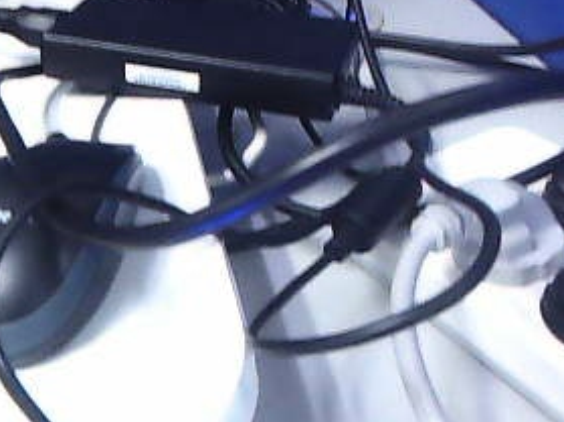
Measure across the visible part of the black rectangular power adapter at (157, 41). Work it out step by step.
Physical size ≈ 13.9 cm
Edge pixels: (45, 27), (355, 67)
Size in pixels = √((355 - 45)² + (67 - 27)²) = 313 px
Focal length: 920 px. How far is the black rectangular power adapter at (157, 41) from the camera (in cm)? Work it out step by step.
Distance from the camera = focal length × physical size / size in pixels = 920 × 13.9 / 313 = 40.9 cm
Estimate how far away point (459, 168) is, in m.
0.397
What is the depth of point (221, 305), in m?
0.277
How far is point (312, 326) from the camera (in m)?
0.343
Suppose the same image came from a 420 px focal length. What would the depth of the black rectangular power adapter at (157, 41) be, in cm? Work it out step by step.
Distance from the camera = focal length × physical size / size in pixels = 420 × 13.9 / 313 = 18.7 cm
